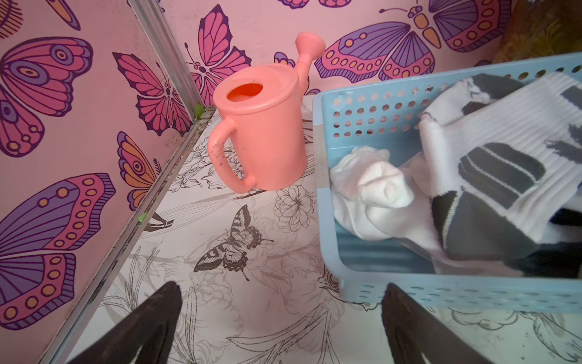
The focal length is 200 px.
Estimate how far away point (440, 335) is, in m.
0.06
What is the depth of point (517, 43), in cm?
27.8
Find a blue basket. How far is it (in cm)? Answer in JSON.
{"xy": [370, 114], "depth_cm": 26.2}
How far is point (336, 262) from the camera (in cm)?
12.3
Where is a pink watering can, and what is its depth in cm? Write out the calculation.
Pixel: (259, 96)
Edge pixels: (214, 103), (301, 117)
Apparent size = sqrt((301 - 214)^2 + (117 - 103)^2) = 88 px
True size: about 9.3 cm
Distance from the camera = focal length * true size / apparent size = 200 * 9.3 / 88 = 21.1 cm
